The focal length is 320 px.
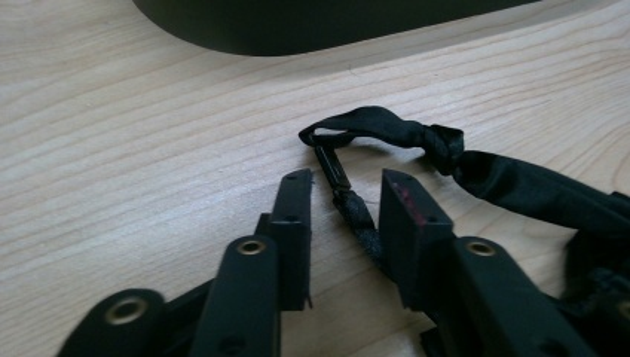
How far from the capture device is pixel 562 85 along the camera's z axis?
144 mm

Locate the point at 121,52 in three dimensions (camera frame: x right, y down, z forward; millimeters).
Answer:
(-84, -54, 138)

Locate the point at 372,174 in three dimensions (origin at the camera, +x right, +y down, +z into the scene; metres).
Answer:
(0.022, -0.001, 0.121)

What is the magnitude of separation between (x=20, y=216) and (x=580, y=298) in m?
0.174

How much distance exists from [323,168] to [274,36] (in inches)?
2.35

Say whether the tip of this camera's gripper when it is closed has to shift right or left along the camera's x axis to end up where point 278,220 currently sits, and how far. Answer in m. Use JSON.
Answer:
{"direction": "left", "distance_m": 0.018}

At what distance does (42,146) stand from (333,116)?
0.109 metres

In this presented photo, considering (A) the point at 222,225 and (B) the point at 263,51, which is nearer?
(A) the point at 222,225

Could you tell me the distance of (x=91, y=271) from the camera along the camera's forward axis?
0.333 feet

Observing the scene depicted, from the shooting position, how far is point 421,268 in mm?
71

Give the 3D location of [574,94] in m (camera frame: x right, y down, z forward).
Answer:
(0.116, -0.037, 0.142)

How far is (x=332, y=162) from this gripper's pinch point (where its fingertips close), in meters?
0.014

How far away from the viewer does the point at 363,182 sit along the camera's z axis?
119mm

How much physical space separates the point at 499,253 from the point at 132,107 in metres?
0.134

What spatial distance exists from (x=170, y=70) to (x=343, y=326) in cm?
12.1

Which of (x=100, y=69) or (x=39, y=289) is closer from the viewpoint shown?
(x=39, y=289)

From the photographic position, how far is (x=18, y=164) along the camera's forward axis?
0.115 m

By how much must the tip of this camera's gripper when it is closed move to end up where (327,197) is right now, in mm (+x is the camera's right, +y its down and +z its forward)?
(-6, 0, 4)

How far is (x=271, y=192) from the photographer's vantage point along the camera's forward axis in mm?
116

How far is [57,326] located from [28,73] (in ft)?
0.337

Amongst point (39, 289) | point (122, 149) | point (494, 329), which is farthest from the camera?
point (122, 149)

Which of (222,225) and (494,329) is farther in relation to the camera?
(222,225)

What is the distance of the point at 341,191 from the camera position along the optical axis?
0.113 meters

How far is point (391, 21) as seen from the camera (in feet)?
0.470

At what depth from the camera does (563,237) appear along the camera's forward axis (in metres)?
0.115

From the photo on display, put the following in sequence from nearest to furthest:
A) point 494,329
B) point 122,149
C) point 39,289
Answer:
1. point 494,329
2. point 39,289
3. point 122,149

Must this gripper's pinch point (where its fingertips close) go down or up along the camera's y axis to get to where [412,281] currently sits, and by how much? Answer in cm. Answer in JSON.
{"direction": "down", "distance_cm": 1.7}
